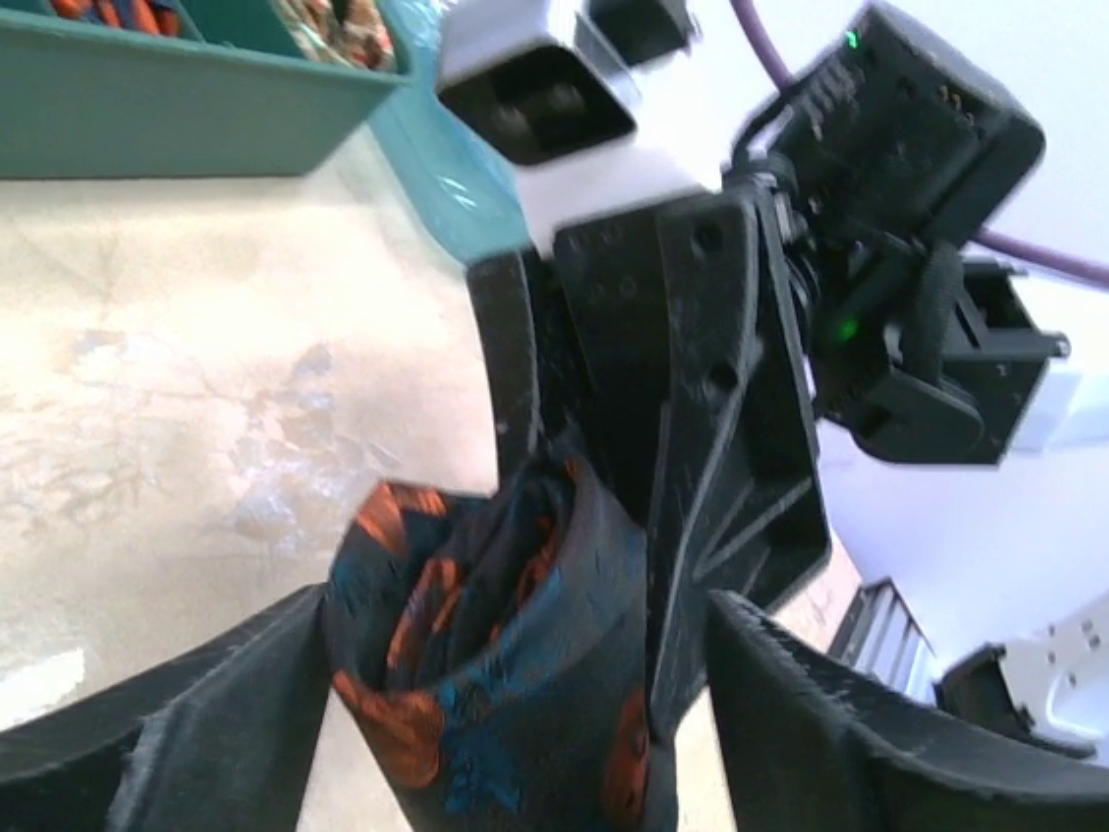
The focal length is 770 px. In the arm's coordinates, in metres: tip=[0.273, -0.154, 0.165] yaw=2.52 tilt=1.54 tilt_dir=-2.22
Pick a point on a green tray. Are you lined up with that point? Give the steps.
Green tray: at (30, 97)
Where the gripper would land if lowered straight down: (519, 604)
Error right in the image: about -0.132 m
Error up in the image: about 0.181 m
Image right, in the arm's axes = (cos(yaw), sin(yaw)) = (cos(2.52), sin(2.52)) = (-0.813, 0.582)
Image up, in the arm's axes = (-sin(yaw), cos(yaw)) = (-0.582, -0.813)
Move = error right * image right + error up * image up = -0.132 * (-0.813, 0.582) + 0.181 * (-0.582, -0.813) = (0.002, -0.224) m
New position = tip + move = (0.273, -0.154) + (0.002, -0.224) = (0.275, -0.378) m
Distance to move = sqrt(0.002^2 + (-0.224)^2) = 0.224 m
Lined up (within 0.02 m)? 0.224 >= 0.02, so no
